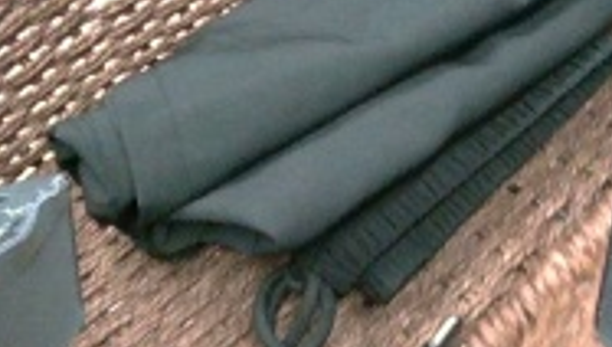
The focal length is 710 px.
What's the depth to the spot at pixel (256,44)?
About 10.6 inches.

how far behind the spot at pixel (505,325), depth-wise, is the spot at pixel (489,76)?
About 4.2 inches.

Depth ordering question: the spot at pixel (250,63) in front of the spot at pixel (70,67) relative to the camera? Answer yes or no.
Yes.

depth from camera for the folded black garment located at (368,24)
About 10.7 inches.

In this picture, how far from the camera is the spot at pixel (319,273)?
About 10.5 inches.

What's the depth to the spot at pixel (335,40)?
About 10.4 inches.

